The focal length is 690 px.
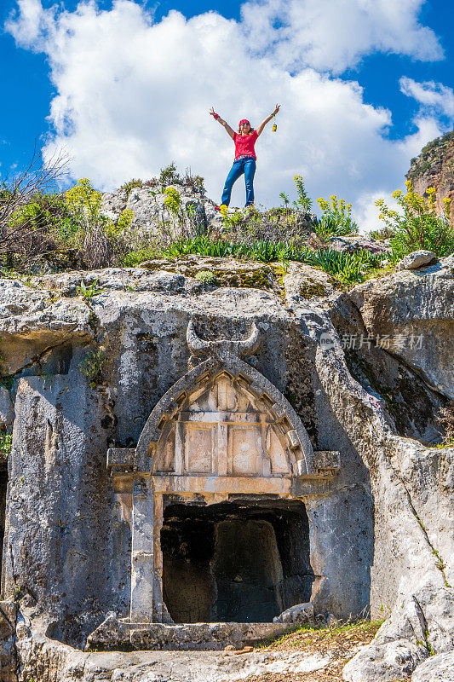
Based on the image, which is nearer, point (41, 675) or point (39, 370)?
point (41, 675)

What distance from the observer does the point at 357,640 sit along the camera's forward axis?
680 centimetres

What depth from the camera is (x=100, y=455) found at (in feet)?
26.0

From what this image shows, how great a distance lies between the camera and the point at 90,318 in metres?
8.38

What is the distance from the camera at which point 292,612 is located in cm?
754

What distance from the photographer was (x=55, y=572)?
7.43m

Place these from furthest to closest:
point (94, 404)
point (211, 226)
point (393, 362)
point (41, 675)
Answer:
point (211, 226) > point (393, 362) > point (94, 404) > point (41, 675)

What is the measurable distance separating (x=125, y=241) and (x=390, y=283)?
582 cm

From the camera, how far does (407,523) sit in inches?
284

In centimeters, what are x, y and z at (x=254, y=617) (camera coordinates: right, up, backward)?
(41, -414, -1039)

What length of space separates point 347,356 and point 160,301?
8.34ft

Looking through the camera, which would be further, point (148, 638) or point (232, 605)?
point (232, 605)

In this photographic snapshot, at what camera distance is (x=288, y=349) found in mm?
8648

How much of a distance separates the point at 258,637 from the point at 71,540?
7.36 ft

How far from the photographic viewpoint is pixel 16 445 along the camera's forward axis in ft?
26.1

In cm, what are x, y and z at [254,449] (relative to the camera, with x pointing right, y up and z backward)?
(32, -127, -813)

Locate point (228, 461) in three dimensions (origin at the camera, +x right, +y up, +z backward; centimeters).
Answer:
(2, -139, -802)

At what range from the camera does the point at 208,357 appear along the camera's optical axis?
327 inches

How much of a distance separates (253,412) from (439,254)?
442 cm

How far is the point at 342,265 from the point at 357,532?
172 inches

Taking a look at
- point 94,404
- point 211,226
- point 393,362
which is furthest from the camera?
point 211,226

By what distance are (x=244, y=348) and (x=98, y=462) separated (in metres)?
2.16
